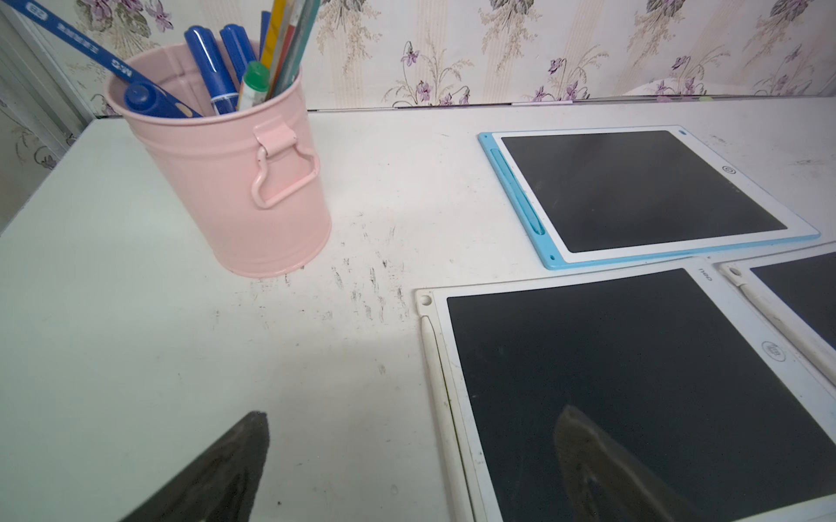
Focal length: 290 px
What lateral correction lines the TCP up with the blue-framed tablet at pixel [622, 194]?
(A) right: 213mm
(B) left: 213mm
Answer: A
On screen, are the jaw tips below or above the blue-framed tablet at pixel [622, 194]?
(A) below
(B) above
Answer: A
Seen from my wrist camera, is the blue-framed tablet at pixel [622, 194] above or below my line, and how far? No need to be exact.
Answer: up: 7mm
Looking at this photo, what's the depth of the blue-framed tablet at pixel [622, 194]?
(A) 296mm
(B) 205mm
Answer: A
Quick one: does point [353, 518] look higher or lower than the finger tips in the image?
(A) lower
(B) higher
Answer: A
